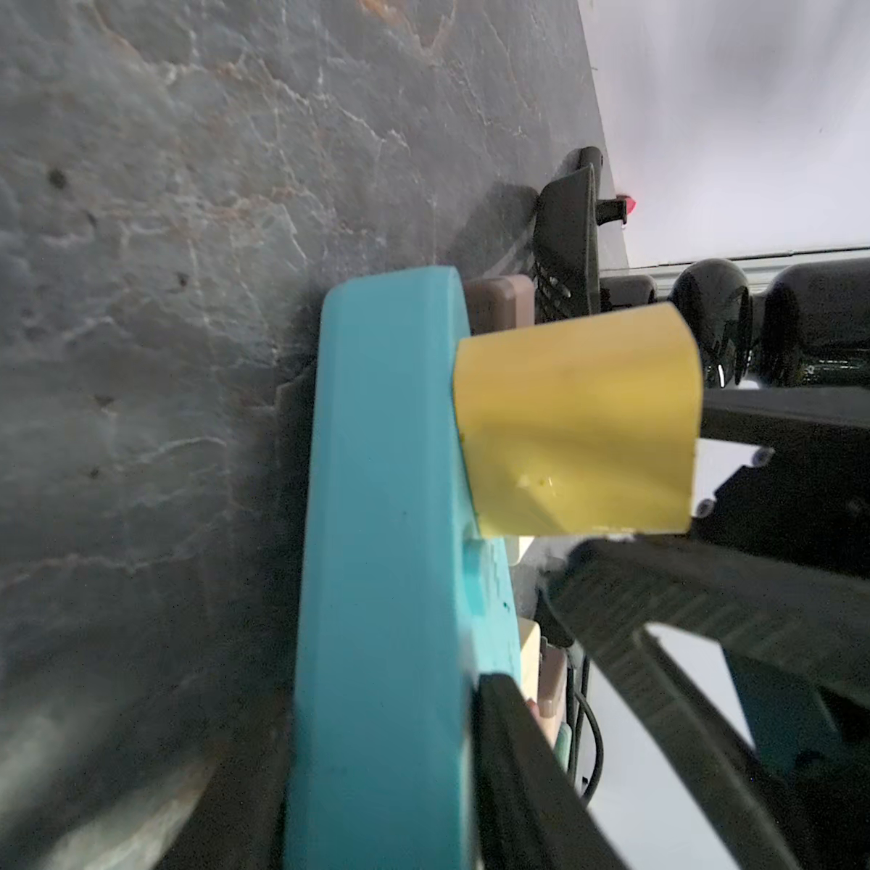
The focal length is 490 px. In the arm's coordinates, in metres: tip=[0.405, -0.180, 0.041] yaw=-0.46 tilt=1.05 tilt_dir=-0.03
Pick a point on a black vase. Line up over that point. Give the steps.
Black vase: pixel (813, 333)
Where the gripper would land: (262, 659)
Gap right in the image: about 0.314 m
Gap up in the image: about 0.083 m
Image right, in the arm's axes = (cos(yaw), sin(yaw)) = (cos(-0.46), sin(-0.46)) = (0.896, -0.444)
Image up, in the arm's axes = (-sin(yaw), cos(yaw)) = (0.444, 0.896)
Move = gap right * image right + gap up * image up = 0.314 * (0.896, -0.444) + 0.083 * (0.444, 0.896) = (0.318, -0.065) m
Goal = tip + move = (0.405, -0.180) + (0.318, -0.065) = (0.723, -0.245) m
Length of the move = sqrt(0.318^2 + (-0.065)^2) = 0.325 m
Lined up already (within 0.02 m)? 0.325 >= 0.02, so no
